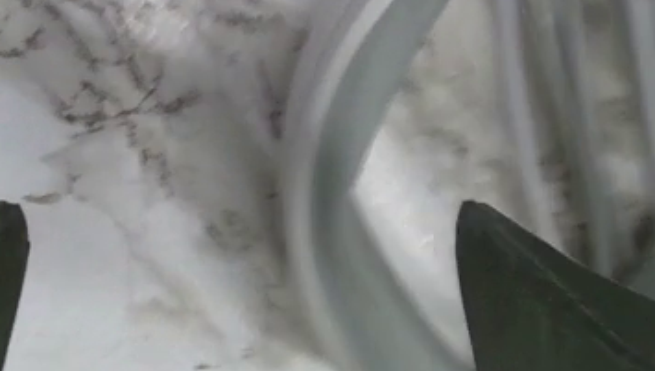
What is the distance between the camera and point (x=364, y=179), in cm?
I'd say 23.7 cm.
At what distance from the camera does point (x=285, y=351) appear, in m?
It's roughly 0.239 m from the lens.
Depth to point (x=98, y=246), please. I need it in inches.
Roughly 8.5 in.
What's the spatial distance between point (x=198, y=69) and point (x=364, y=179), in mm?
It comes to 59 mm.
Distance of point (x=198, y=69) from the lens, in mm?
Maybe 215 mm.
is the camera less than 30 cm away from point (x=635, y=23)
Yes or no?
Yes.
